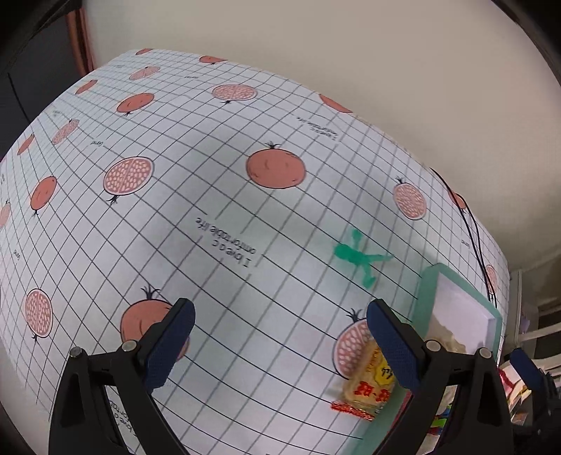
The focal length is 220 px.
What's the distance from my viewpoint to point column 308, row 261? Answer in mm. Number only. 212
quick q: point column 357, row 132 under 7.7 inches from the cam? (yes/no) no
